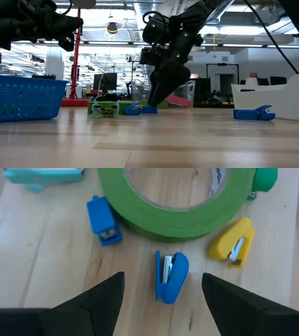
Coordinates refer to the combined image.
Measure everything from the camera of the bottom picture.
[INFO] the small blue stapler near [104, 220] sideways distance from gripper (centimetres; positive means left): 4.3
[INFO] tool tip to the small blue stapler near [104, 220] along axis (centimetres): 1.2
